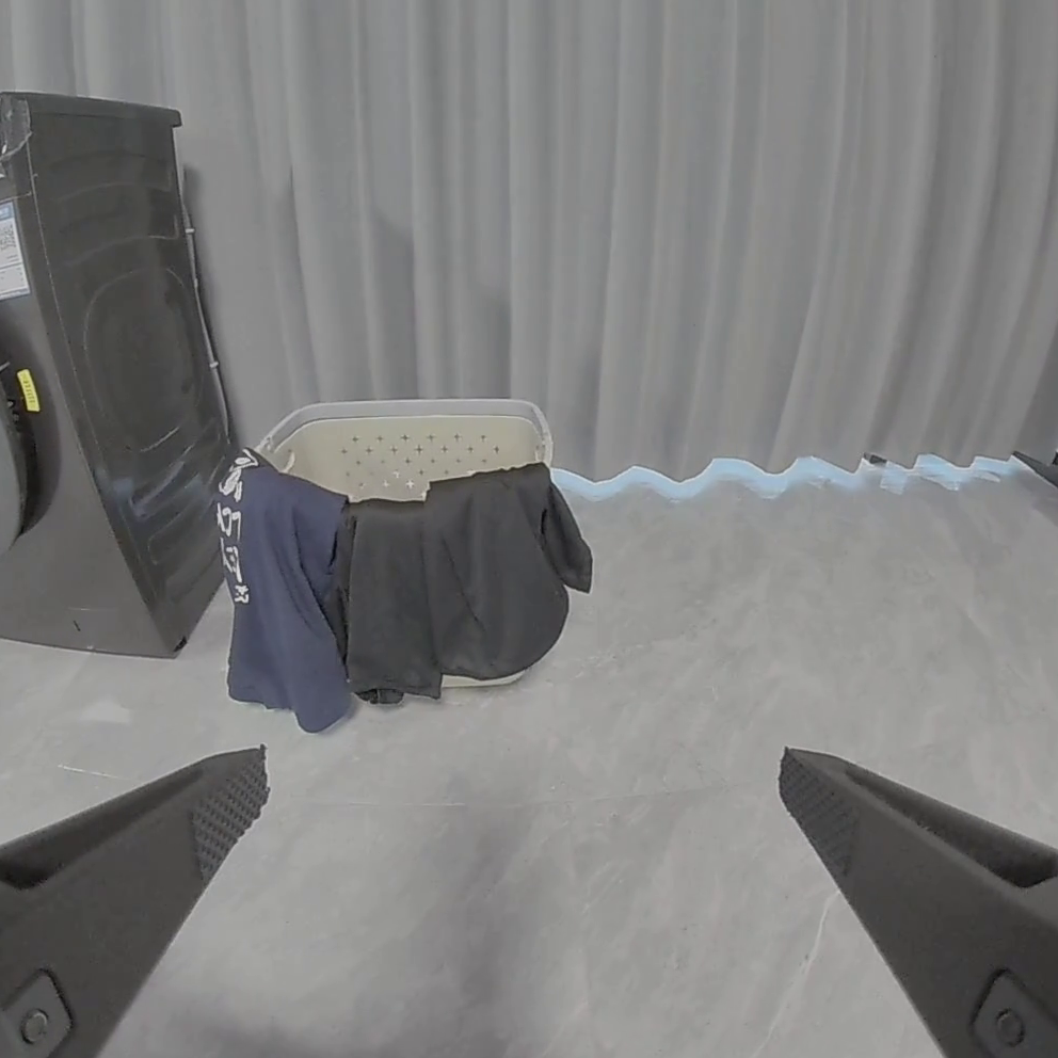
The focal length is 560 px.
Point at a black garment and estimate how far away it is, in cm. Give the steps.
Pixel: (454, 582)
Endpoints: (336, 614), (590, 552)
Size in the image = √((590 − 336)² + (614 − 552)²) = 261 px
True size ≈ 31.2 cm
Distance = focal length × true size ÷ size in the image = 560 × 31.2 ÷ 261 = 66.9 cm
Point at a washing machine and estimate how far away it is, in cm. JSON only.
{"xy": [13, 265], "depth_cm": 49.2}
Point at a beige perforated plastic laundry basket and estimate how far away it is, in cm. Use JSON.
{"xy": [390, 446], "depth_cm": 85.6}
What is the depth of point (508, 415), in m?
0.826
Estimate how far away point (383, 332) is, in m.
1.160
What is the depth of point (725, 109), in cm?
88.4
